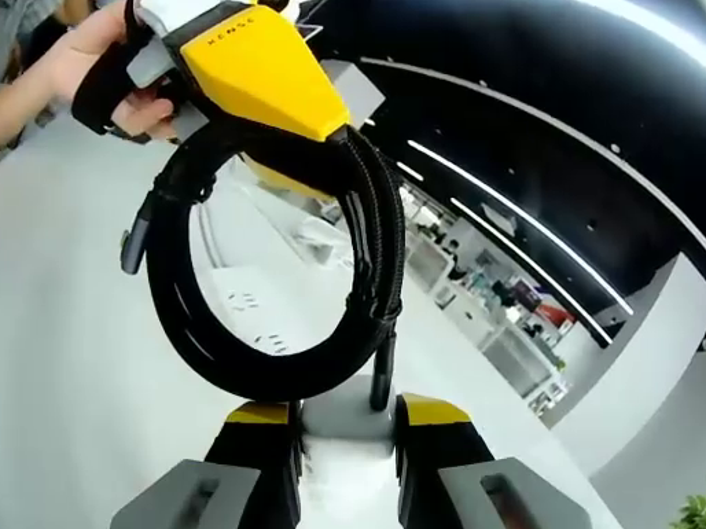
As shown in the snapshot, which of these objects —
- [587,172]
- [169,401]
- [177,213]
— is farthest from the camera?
[587,172]

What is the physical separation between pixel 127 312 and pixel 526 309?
17.879 ft

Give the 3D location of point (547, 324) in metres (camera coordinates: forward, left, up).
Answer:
(4.264, -3.452, -1.049)

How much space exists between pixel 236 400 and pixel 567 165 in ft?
12.04

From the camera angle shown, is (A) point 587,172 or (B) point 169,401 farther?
(A) point 587,172

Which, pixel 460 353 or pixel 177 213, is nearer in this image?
pixel 177 213

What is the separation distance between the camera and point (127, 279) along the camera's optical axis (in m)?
0.17

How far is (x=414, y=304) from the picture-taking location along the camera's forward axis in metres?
0.80

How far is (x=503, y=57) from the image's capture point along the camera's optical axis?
1.99 meters

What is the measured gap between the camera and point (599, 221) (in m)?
2.60

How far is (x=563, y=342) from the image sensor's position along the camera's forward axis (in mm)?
4025

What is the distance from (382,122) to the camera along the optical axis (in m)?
5.25

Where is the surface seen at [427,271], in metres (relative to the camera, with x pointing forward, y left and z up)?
(2.496, -0.654, -0.058)

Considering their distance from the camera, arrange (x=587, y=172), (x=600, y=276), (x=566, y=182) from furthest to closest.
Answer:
(x=600, y=276) → (x=566, y=182) → (x=587, y=172)

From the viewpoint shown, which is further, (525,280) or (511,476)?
(525,280)

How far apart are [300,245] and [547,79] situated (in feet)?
9.06

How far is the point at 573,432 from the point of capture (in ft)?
5.55

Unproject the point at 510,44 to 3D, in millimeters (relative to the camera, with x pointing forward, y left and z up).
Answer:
(1786, -1426, 2008)

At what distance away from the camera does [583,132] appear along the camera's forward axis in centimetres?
189.1

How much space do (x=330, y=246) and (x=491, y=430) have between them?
1.482 feet

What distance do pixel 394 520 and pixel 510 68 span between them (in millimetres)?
3210

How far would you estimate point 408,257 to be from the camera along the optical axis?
105.39 inches

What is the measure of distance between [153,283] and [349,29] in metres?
4.96
